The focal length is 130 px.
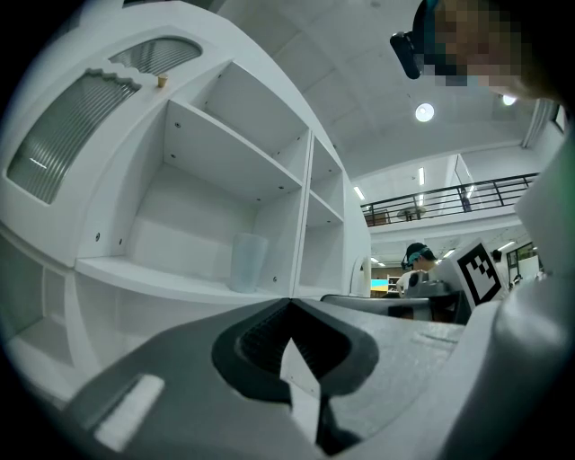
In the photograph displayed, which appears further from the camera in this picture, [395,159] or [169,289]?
[395,159]

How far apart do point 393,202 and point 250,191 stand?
4406 mm

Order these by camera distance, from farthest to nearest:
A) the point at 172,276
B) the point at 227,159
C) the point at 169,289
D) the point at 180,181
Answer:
1. the point at 180,181
2. the point at 227,159
3. the point at 172,276
4. the point at 169,289

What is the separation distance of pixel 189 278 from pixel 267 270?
8.20 inches

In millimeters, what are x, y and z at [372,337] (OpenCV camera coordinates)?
(39, 50, 47)

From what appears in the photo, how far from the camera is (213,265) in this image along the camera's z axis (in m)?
0.396

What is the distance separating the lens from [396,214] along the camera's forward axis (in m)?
3.286

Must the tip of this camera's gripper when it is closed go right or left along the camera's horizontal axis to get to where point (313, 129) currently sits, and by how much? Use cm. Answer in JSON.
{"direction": "right", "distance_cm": 9.6}

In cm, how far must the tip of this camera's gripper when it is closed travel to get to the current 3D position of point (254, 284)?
20.8

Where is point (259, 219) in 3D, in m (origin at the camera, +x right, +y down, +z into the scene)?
(-0.113, -0.040, 0.510)

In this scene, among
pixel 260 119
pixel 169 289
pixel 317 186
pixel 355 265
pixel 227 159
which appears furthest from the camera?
pixel 355 265

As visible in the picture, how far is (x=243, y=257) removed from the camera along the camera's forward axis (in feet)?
0.897

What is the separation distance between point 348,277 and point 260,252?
1116 millimetres

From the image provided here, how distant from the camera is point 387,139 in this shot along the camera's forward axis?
2776 mm

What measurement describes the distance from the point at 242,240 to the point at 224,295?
0.113 m

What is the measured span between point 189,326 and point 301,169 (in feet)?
1.487

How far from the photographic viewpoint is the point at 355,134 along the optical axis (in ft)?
9.604

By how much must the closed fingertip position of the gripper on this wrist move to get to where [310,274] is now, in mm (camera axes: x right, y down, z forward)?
(92, 152, 495)

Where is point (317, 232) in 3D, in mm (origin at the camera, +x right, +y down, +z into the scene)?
(140, 10, 651)

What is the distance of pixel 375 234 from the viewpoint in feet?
10.047

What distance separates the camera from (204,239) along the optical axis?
0.387m

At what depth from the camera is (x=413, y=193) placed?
312.3cm

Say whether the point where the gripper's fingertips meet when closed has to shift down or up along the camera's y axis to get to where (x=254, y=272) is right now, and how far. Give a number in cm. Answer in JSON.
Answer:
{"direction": "down", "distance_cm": 3.9}

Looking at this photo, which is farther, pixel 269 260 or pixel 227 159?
pixel 269 260

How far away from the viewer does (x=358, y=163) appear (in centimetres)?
332.8

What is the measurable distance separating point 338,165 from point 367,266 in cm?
140.6

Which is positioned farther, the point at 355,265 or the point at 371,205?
the point at 371,205
